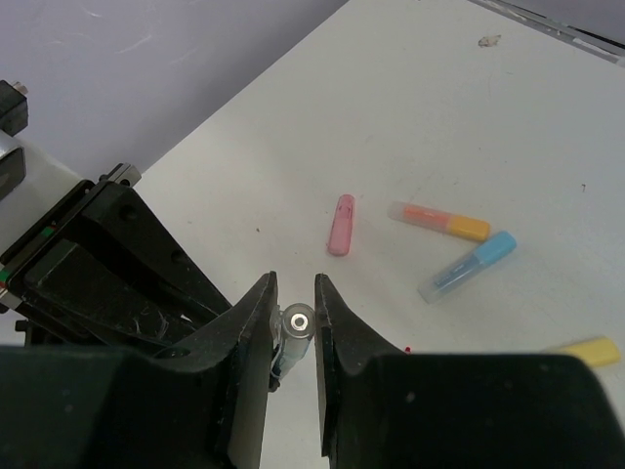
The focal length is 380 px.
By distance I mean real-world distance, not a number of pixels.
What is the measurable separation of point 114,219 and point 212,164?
476mm

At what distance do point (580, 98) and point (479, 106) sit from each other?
0.395ft

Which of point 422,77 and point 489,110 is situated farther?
point 422,77

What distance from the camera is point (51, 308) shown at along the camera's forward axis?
161 mm

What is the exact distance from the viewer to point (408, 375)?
0.033 meters

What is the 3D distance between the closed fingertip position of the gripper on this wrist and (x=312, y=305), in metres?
0.335

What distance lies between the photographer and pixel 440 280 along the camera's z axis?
0.437 m

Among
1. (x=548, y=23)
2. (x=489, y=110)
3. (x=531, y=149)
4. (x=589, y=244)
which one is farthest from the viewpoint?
(x=548, y=23)

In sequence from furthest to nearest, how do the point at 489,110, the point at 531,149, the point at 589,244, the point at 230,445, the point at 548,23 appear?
the point at 548,23
the point at 489,110
the point at 531,149
the point at 589,244
the point at 230,445

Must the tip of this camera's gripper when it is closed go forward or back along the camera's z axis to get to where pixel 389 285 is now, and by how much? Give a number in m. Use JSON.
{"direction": "forward", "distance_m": 0.310}

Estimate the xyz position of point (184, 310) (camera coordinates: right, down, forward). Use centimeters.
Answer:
(-6.4, 3.5, 19.0)

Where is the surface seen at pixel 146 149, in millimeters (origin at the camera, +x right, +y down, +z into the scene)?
(-301, -163, 690)

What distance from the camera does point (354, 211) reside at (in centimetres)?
51.1

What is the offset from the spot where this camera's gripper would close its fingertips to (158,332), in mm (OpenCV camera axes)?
(-64, 26, 25)

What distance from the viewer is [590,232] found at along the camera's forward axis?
418 mm

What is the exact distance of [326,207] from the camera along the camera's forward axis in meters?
0.526

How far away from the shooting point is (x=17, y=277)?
14.6 centimetres

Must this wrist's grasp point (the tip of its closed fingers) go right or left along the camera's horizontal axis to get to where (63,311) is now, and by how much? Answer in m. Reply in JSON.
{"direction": "left", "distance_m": 0.099}

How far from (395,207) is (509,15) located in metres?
0.363

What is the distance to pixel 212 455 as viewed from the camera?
6.1 centimetres

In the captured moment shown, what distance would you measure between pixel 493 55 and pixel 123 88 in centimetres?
56.1

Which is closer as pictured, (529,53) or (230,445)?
(230,445)

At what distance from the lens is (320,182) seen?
546mm

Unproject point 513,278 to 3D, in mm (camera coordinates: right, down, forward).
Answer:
(222, 43, 422)

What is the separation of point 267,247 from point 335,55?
35.2 cm

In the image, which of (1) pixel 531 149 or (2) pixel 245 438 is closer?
(2) pixel 245 438

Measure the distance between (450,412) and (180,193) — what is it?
632 mm
